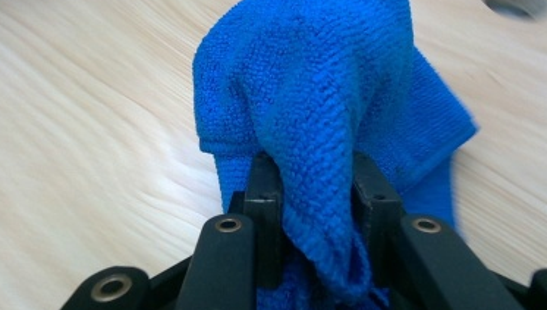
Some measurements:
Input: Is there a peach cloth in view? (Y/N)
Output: N
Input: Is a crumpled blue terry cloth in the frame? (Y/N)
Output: Y
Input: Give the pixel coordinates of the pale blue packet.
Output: I can't see the pale blue packet here.
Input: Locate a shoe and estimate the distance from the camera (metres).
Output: I can't find the shoe in this picture.
